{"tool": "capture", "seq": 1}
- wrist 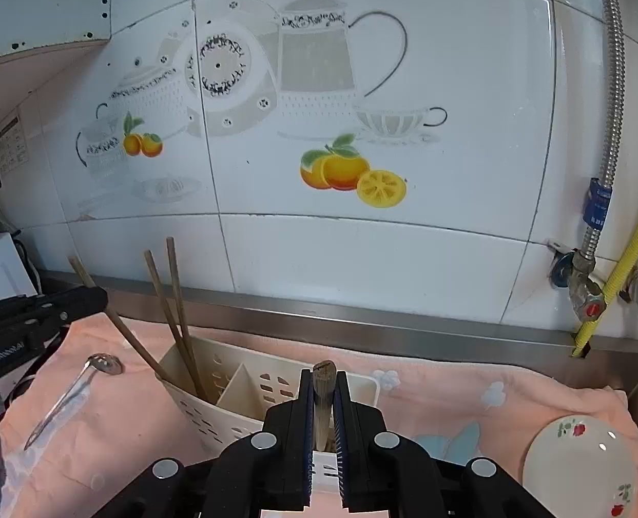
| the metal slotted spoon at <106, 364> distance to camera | 391 millimeters |
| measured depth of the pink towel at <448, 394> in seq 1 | 341 millimeters |
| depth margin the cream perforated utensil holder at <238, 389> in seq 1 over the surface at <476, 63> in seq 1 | 71 millimeters |
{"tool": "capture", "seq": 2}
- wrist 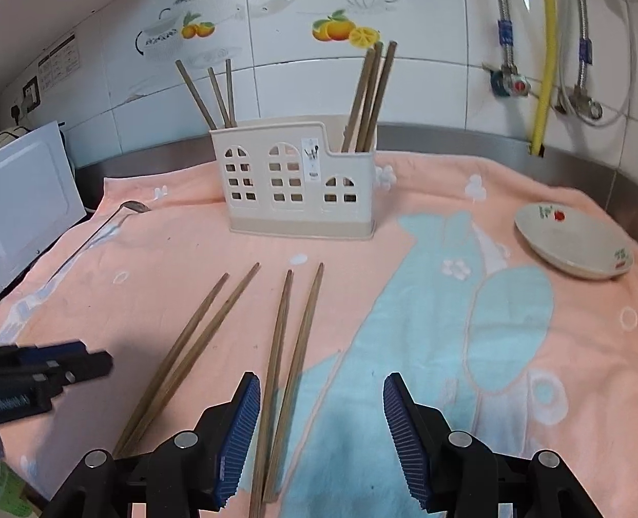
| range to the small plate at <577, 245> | 330 millimeters |
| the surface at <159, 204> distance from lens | 522 millimeters |
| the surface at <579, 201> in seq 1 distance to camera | 228 millimeters |
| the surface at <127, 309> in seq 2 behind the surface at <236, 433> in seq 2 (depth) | 217 millimeters |
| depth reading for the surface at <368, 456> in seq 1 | 70 millimeters |
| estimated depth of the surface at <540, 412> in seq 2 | 165 millimeters |
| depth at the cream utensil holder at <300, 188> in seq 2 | 356 millimeters |
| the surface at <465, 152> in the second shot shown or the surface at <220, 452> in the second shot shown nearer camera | The surface at <220, 452> in the second shot shown |
